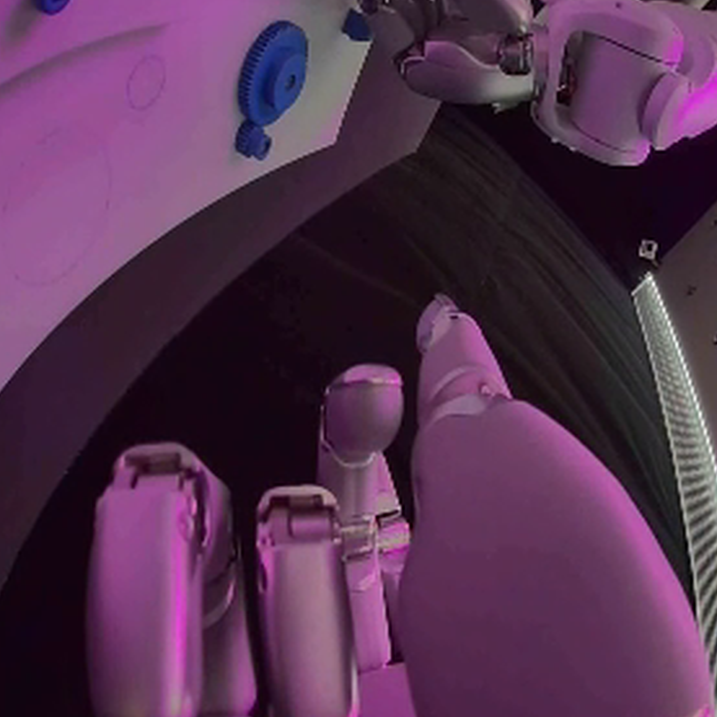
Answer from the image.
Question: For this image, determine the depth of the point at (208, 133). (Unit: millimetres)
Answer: about 214 mm

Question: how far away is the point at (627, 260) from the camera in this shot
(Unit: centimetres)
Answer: about 225.8 cm

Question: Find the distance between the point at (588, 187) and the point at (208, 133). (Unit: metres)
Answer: about 2.882 m

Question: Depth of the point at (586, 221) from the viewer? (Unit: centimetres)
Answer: about 232.3 cm

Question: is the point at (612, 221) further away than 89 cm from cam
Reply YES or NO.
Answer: YES

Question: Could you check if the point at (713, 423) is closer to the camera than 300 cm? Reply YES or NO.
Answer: YES

